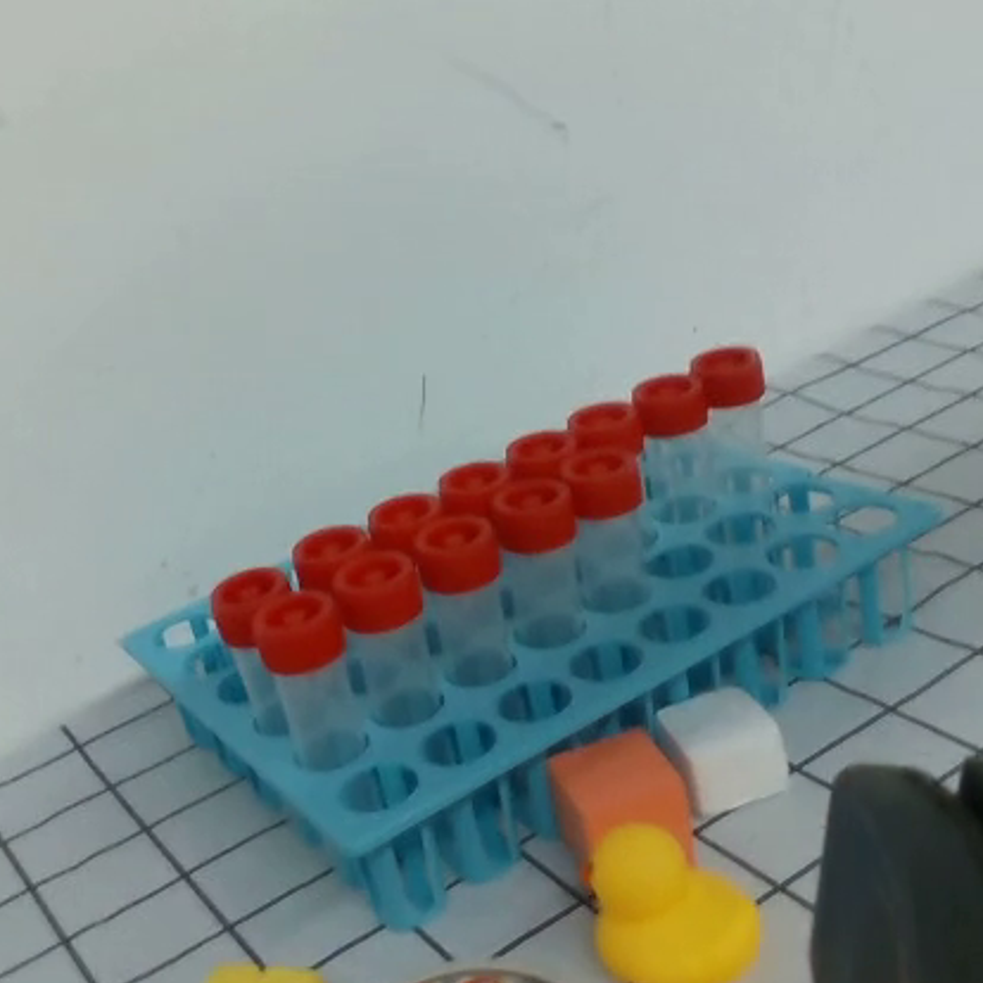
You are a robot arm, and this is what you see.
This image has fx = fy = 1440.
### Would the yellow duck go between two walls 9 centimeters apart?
yes

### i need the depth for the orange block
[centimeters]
roughly 46.5 centimeters

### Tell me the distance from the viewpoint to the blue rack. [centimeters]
roughly 51.8 centimeters

